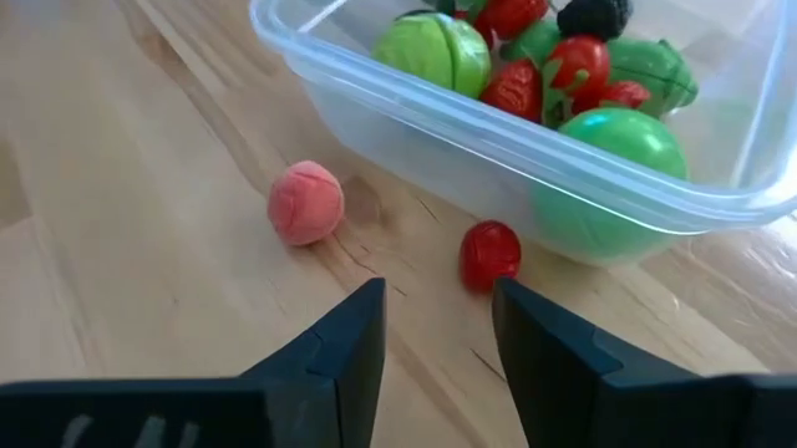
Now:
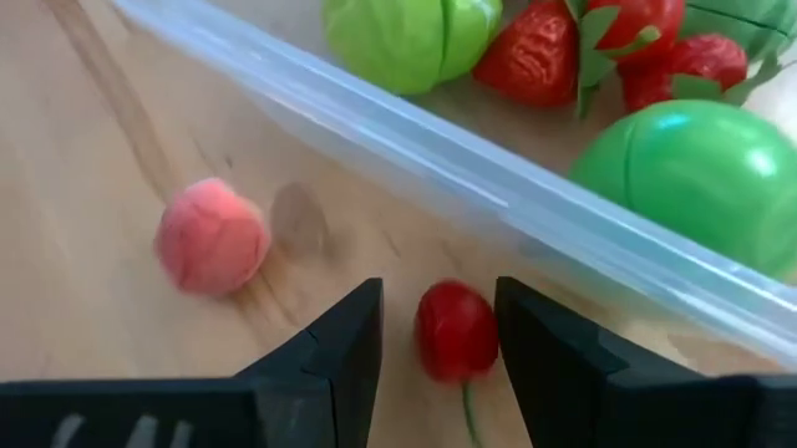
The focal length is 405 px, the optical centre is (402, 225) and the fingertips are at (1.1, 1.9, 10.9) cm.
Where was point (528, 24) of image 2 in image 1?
[508, 73]
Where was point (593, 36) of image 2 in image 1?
[548, 78]
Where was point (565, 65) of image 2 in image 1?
[533, 98]
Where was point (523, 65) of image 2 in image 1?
[506, 98]
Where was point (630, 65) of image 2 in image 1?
[577, 97]
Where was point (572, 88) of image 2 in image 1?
[538, 113]
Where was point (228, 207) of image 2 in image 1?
[321, 174]
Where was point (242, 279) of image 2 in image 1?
[327, 228]
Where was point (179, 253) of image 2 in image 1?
[290, 204]
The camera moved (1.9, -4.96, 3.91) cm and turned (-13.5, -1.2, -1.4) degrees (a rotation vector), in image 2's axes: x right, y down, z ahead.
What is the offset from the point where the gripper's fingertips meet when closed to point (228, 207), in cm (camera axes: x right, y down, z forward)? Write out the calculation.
In image 1: (321, 174)
Lens distortion: small
Without the rotation = (321, 174) rotated by (13.5, 1.2, 1.4) degrees = (328, 71)
Shift in y = 71 - 207 = -136 px
Pixels from centre = 71 - 225 = -154 px
Depth = (focal length · move down - pixels from centre · move ahead) / shift = (405 · (-4.96) - (-154) · 3.91) / (-136) = (-2008.8 - (-602.14)) / (-136) = -1406.66 / (-136) = 10.3 cm
Right of the camera = (x - centre x) · depth / focal length = (228 - 402) · 10.3 / 405 = -4.4 cm
Down from the camera = (y - centre y) · depth / focal length = (207 - 225) · 10.3 / 405 = -0.5 cm
From the fingertips = (right, down, depth) - fingertips = (-4.4, -0.5, 10.3) - (1.1, 1.9, 10.9) = (-5.5, -2.4, -0.6) cm
Would closing now pinch that exact spot? no
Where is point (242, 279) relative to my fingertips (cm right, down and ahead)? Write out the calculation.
In image 1: (327, 228)
Lens distortion: small
Without the rotation = (327, 228) rotated by (13.5, 1.2, 1.4) degrees = (335, 129)
Shift in y = 129 - 279 = -150 px
Pixels from centre = 129 - 225 = -96 px
Depth = (focal length · move down - pixels from centre · move ahead) / shift = (405 · (-4.96) - (-96) · 3.91) / (-150) = (-2008.8 - (-375.36)) / (-150) = -1633.44 / (-150) = 10.9 cm
Right of the camera = (x - centre x) · depth / focal length = (242 - 402) · 10.9 / 405 = -4.3 cm
Down from the camera = (y - centre y) · depth / focal length = (279 - 225) · 10.9 / 405 = 1.5 cm
From the fingertips = (right, down, depth) - fingertips = (-4.3, 1.5, 10.9) - (1.1, 1.9, 10.9) = (-5.4, -0.4, 0.0) cm
Would closing now pinch that exact spot? no
